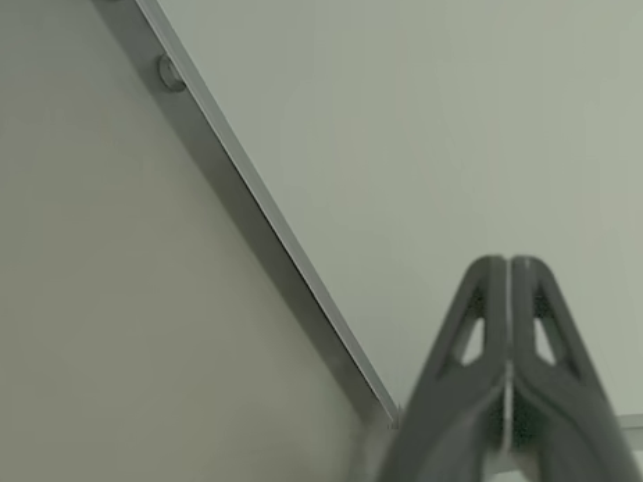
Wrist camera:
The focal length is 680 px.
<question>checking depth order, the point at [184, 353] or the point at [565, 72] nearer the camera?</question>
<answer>Closer: the point at [565, 72]</answer>
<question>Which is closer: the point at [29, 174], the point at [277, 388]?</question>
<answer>The point at [29, 174], it seems.</answer>
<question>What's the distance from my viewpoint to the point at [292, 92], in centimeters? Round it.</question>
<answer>About 68 cm.</answer>
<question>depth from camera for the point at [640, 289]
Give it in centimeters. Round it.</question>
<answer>67 cm.</answer>
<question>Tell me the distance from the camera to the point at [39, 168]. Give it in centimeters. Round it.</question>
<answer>The depth is 63 cm.</answer>
